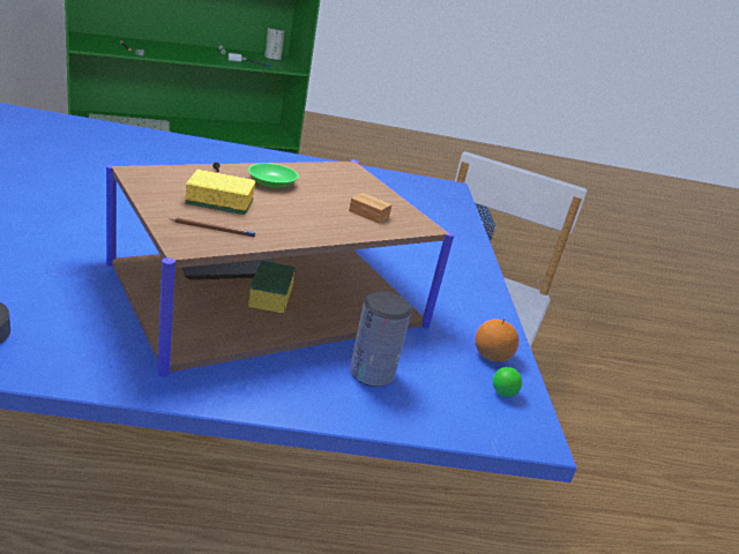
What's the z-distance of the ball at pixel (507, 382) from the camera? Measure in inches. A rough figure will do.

38 inches

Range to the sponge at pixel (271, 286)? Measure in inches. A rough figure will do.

41 inches

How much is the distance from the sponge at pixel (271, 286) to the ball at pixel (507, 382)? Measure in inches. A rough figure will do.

15 inches

